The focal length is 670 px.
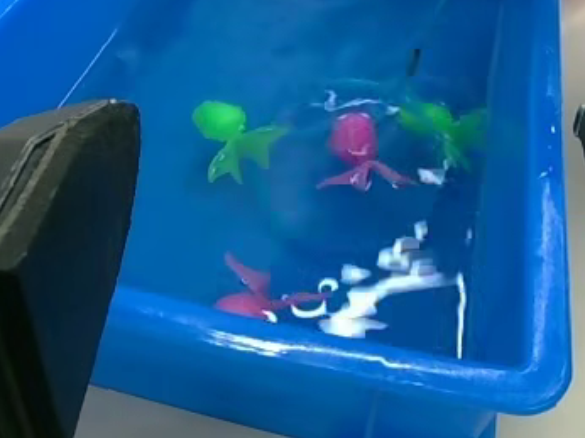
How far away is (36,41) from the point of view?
23.3 centimetres

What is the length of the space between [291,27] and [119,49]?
77mm

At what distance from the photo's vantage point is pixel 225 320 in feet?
0.48

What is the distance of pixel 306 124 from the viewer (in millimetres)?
254

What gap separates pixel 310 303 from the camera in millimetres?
211

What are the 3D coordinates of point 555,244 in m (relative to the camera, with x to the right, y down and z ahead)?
(0.064, 0.006, 0.159)

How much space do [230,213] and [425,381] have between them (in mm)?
112

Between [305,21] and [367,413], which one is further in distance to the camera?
[305,21]

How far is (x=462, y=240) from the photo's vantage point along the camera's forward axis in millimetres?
220

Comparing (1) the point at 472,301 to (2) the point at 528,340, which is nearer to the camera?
(2) the point at 528,340

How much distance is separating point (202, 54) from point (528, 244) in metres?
0.18

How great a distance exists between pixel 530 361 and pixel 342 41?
0.18 meters

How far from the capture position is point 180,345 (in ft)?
0.48

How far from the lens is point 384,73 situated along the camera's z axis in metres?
0.27

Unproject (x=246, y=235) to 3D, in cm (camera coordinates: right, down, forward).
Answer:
(-1.6, 0.5, 22.5)

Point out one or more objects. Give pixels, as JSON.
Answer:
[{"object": "net", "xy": [433, 7]}]

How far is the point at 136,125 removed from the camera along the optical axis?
0.10 meters

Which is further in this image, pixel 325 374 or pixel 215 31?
pixel 215 31
